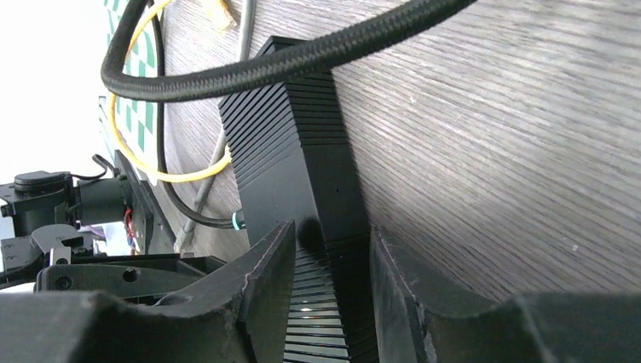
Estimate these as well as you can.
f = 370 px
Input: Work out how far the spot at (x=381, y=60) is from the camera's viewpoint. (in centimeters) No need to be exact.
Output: 14
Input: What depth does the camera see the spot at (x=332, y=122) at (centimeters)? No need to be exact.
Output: 16
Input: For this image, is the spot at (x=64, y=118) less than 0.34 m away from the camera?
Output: no
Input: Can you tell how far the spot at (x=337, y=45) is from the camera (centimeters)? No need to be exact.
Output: 8
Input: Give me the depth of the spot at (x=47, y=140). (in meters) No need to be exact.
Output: 0.72
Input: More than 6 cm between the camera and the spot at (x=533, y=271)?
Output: yes
